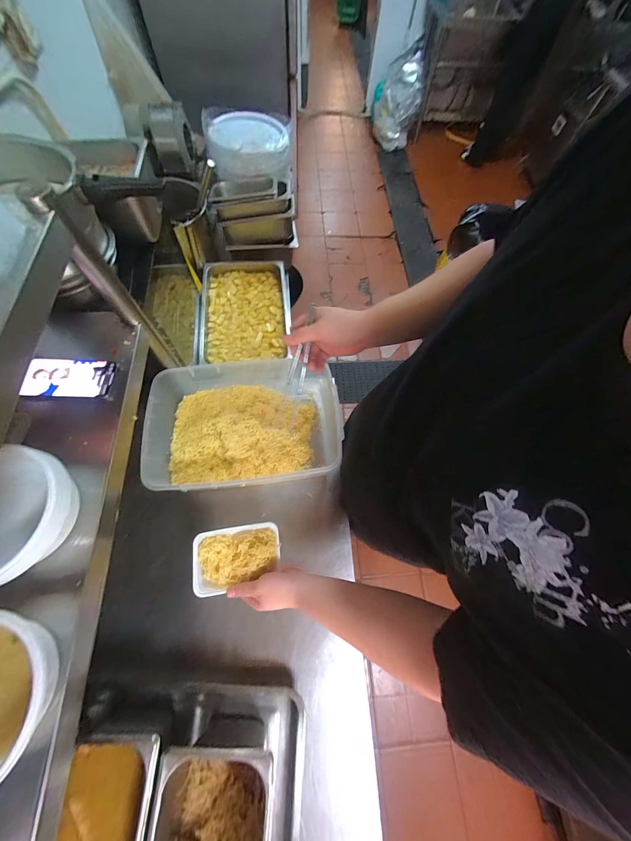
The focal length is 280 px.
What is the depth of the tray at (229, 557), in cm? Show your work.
Edge pixels: (192, 560), (279, 560)
Real size across the view ≈ 17.3 cm
Apparent size = 279 − 192 = 87 px
Depth = focal length × real size ÷ apparent size = 280 × 17.3 ÷ 87 = 55.7 cm
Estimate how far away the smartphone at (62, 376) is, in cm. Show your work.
Edge pixels: (24, 378), (113, 379)
Real size across the view ≈ 15.5 cm
Apparent size = √((113 − 24)² + (379 − 378)²) = 89 px
Depth = focal length × real size ÷ apparent size = 280 × 15.5 ÷ 89 = 48.8 cm
